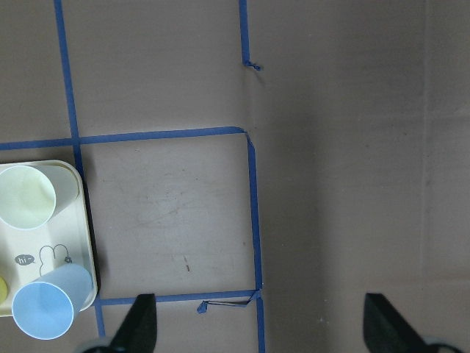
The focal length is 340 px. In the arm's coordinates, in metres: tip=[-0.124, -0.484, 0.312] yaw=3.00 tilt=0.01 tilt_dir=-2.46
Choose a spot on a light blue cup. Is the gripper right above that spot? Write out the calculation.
Light blue cup: at (46, 307)
Where the gripper would land: (246, 194)
Error right in the picture ≈ -0.276 m
Error up in the picture ≈ -0.145 m
Picture right, in the arm's axes = (cos(yaw), sin(yaw)) = (cos(3.00), sin(3.00)) = (-0.990, 0.141)
Picture up, in the arm's axes = (-sin(yaw), cos(yaw)) = (-0.141, -0.990)
Move = error right × picture right + error up × picture up = -0.276 × (-0.990, 0.141) + (-0.145) × (-0.141, -0.990) = (0.294, 0.105) m
Target = tip + move = (-0.124, -0.484) + (0.294, 0.105) = (0.170, -0.379) m
Length of the move = √(0.294² + 0.105²) = 0.312 m
Lined up (within 0.02 m)? 0.312 ≥ 0.02, so no
